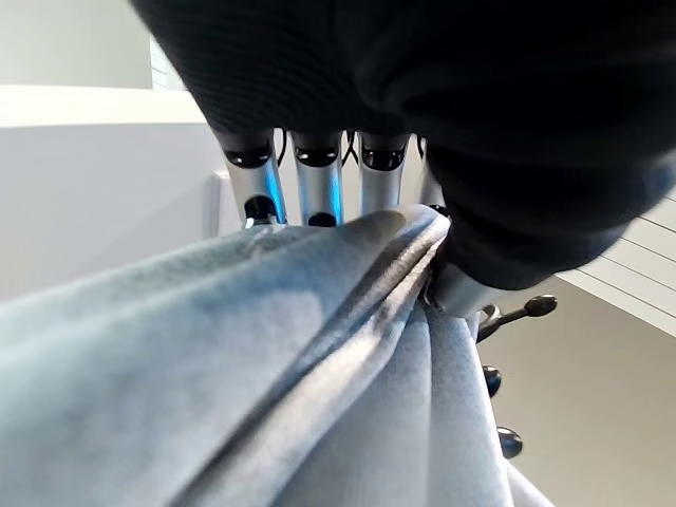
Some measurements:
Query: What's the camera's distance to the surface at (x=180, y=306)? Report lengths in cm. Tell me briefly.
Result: Roughly 8.1 cm from the viewpoint.
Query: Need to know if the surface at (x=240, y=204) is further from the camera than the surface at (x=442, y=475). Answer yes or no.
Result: yes
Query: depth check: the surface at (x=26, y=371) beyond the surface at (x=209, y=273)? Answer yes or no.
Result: no
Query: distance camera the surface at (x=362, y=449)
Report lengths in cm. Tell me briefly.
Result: That's 8.5 cm.
